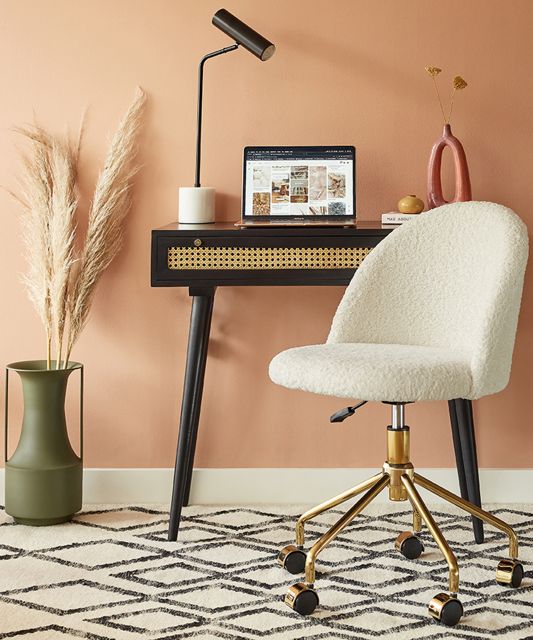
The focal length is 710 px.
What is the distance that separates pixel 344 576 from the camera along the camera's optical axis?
1.76 m

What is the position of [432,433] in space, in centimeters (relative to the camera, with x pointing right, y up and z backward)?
(54, -37, -233)

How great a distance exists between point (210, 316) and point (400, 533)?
819 millimetres

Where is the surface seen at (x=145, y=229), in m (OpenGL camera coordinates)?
(-0.39, 0.29, -2.28)

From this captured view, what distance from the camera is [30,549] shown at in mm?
1919

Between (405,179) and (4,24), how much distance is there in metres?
1.34

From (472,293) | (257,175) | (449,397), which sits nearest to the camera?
(449,397)

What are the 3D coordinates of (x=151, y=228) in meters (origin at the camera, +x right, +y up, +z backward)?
(-0.37, 0.29, -2.29)

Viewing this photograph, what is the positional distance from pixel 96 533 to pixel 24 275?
835 millimetres

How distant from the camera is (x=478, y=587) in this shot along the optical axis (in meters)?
1.70

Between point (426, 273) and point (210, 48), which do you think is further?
point (210, 48)

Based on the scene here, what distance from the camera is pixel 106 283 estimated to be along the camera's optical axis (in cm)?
229

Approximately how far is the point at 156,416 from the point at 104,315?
1.22 ft

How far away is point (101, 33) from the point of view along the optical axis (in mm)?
2215

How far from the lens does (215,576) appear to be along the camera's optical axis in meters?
1.76

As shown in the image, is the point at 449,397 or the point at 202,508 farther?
the point at 202,508

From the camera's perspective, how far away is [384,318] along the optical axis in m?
1.87

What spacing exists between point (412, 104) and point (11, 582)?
177 cm

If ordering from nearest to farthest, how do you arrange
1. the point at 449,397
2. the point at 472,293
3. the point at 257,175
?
the point at 449,397 → the point at 472,293 → the point at 257,175

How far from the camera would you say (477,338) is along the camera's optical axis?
1.55 m

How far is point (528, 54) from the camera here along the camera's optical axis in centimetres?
222

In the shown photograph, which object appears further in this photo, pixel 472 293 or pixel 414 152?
pixel 414 152

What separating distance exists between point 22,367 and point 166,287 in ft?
1.64
